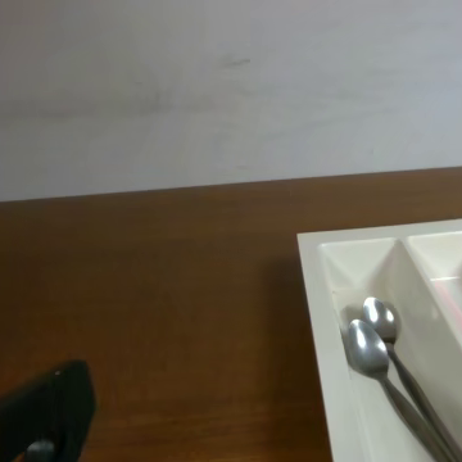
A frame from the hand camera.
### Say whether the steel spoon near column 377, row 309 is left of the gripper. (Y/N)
N

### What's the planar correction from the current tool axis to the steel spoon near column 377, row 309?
Right 2.7 in, down 5.0 in.

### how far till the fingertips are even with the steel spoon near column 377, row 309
Approximately 7.8 in.

